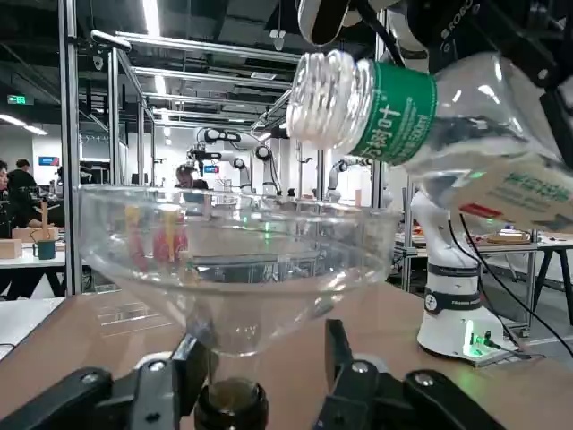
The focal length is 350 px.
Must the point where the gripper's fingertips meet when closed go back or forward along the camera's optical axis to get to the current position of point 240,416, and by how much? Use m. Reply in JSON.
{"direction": "back", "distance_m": 0.021}

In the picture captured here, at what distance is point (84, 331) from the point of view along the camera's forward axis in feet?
3.014

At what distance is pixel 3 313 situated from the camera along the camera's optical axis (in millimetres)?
1061

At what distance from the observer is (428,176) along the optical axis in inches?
8.01

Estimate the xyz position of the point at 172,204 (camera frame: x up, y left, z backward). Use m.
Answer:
(0.004, 0.034, -0.101)

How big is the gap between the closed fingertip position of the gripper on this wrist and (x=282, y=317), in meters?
0.044

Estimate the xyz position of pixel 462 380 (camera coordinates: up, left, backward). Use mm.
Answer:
(-322, -350, -690)

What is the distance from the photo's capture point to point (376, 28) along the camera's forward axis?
25.6 centimetres

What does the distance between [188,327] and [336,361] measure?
0.050 m

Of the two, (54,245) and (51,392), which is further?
(54,245)

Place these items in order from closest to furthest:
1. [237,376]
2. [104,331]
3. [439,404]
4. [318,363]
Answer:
[439,404], [237,376], [318,363], [104,331]

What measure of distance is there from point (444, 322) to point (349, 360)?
78.5cm

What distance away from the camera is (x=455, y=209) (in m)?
0.217

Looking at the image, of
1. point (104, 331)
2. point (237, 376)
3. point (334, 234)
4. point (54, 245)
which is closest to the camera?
point (334, 234)

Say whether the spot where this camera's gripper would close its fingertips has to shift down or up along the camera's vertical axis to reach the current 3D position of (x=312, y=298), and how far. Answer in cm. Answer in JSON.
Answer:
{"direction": "up", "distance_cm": 2.5}

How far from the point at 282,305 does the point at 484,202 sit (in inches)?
6.18

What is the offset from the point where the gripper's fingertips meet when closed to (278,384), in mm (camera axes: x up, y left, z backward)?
(-272, 10, -521)

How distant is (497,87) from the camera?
180 mm

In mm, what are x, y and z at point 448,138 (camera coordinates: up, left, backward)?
(44, -87, -186)

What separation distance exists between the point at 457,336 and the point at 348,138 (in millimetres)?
746

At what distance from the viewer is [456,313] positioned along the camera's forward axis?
78.2 cm

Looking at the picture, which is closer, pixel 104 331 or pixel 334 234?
pixel 334 234

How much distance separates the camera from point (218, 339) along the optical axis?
0.120m

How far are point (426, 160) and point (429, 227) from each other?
69.1 cm

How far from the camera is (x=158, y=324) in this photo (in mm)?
969

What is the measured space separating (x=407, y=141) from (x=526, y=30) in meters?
0.085

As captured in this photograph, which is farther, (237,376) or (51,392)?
(237,376)
